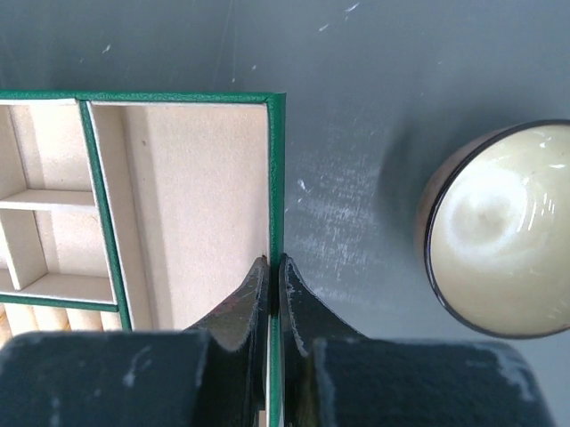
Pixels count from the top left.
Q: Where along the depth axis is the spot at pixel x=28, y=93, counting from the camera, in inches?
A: Around 4.9 inches
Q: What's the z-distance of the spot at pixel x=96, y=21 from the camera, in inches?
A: Around 8.9 inches
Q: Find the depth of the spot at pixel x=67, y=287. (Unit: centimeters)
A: Around 15.7 centimeters
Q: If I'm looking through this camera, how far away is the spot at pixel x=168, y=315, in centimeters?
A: Around 16.9 centimeters
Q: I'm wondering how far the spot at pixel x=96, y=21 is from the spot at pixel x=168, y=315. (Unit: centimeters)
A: Around 19.7 centimeters
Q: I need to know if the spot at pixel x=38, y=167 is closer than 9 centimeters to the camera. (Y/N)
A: N
